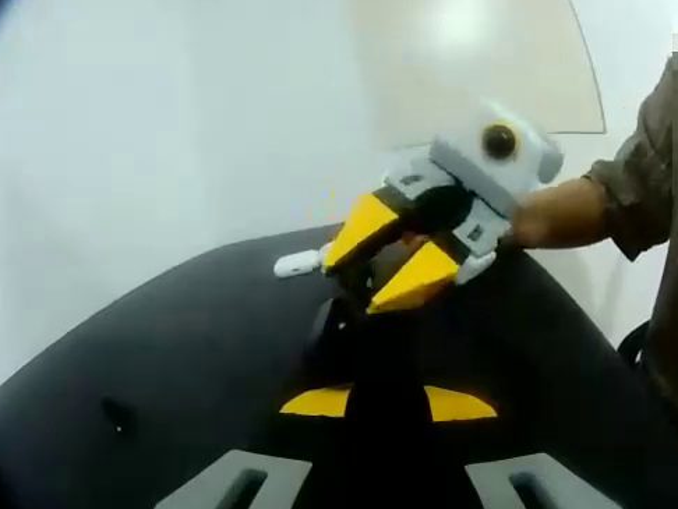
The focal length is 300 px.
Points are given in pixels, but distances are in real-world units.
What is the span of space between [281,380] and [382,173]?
22.49 inches

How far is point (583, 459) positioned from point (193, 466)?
164mm

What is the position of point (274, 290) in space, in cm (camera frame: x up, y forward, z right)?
(-4.0, 32.2, -7.3)

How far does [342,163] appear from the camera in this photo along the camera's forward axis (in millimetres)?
668

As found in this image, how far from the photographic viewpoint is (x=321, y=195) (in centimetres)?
70.4

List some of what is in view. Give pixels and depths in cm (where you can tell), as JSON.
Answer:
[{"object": "pale panel", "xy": [470, 27], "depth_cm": 48.9}, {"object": "small black charging case", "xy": [328, 324]}, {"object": "black table", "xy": [142, 354]}, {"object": "white earphone case", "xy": [299, 264], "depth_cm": 35.9}]

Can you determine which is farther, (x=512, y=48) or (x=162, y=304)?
(x=512, y=48)

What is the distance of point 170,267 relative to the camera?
2.172 ft

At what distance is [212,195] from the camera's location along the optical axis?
2.533ft

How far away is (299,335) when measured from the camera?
0.21 m

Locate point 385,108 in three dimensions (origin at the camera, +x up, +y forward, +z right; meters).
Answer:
(0.331, 0.605, 0.095)

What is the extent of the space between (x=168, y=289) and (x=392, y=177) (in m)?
0.45

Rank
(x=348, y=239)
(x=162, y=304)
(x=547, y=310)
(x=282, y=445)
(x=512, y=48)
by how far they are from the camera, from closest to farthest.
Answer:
(x=282, y=445) → (x=348, y=239) → (x=547, y=310) → (x=162, y=304) → (x=512, y=48)

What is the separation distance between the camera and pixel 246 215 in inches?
30.18

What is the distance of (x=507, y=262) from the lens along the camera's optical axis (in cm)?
25.0

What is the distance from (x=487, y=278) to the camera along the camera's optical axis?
23.0 cm

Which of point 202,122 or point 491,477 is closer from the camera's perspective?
point 491,477

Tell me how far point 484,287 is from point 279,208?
605 mm
